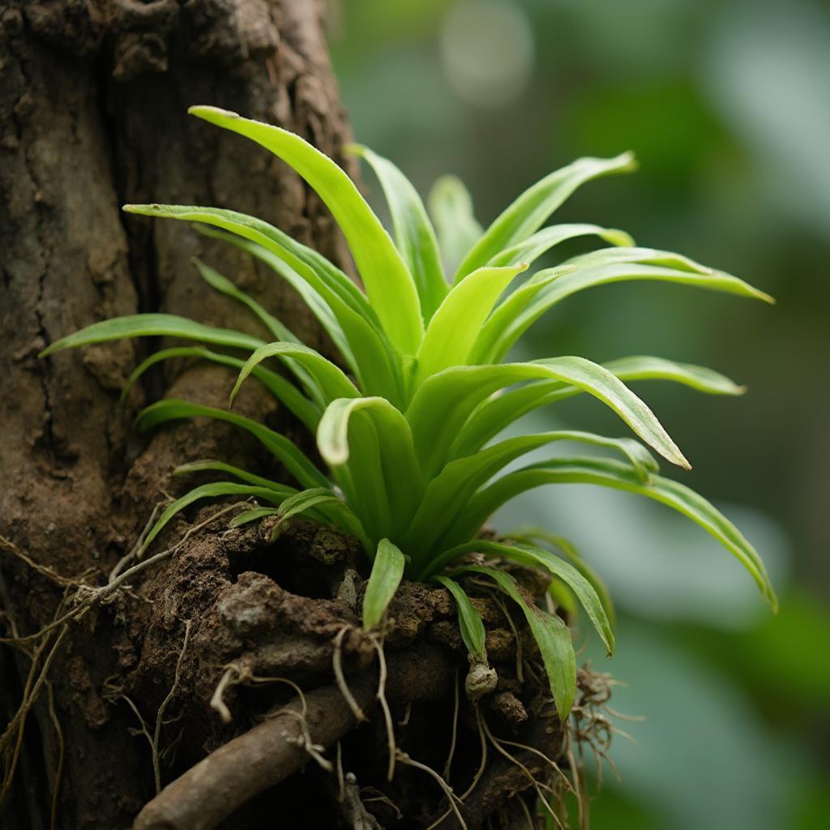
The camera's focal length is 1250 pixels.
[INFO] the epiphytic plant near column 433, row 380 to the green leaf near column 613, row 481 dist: 7.3 centimeters
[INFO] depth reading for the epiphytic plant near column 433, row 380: 33.2 centimeters
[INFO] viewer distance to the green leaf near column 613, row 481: 37.2 centimeters
